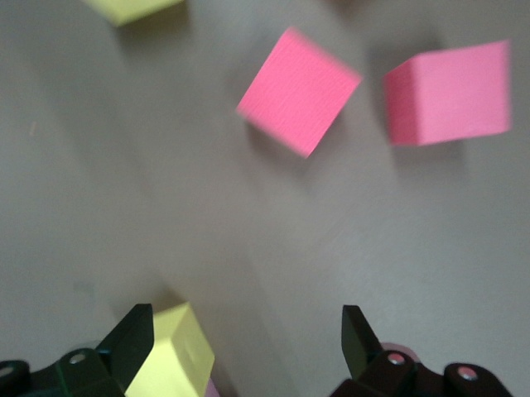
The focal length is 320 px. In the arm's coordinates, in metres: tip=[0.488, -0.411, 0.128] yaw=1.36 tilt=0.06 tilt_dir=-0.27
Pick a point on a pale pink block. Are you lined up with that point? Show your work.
Pale pink block: pixel (301, 88)
Going straight down, the gripper lands at: (257, 247)
Error right in the picture ≈ 0.035 m
Error up in the picture ≈ 0.128 m
Picture right, in the arm's axes = (cos(yaw), sin(yaw)) = (cos(1.36), sin(1.36)) = (0.209, 0.978)
Picture up, in the arm's axes = (-sin(yaw), cos(yaw)) = (-0.978, 0.209)
Move = error right × picture right + error up × picture up = 0.035 × (0.209, 0.978) + 0.128 × (-0.978, 0.209) = (-0.118, 0.061) m
Target = tip + move = (0.488, -0.411) + (-0.118, 0.061) = (0.370, -0.350) m
Length of the move = √((-0.118)² + 0.061²) = 0.133 m
Lined up (within 0.02 m)? 0.133 ≥ 0.02, so no
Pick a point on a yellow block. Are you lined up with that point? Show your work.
Yellow block: pixel (175, 370)
Going straight down, the gripper lands at: (257, 247)
Error right in the picture ≈ -0.066 m
Error up in the picture ≈ -0.084 m
Picture right, in the arm's axes = (cos(yaw), sin(yaw)) = (cos(1.36), sin(1.36)) = (0.209, 0.978)
Picture up, in the arm's axes = (-sin(yaw), cos(yaw)) = (-0.978, 0.209)
Move = error right × picture right + error up × picture up = -0.066 × (0.209, 0.978) + (-0.084) × (-0.978, 0.209) = (0.068, -0.082) m
Target = tip + move = (0.488, -0.411) + (0.068, -0.082) = (0.556, -0.493) m
Length of the move = √(0.068² + (-0.082)²) = 0.107 m
Lined up (within 0.02 m)? 0.107 ≥ 0.02, so no
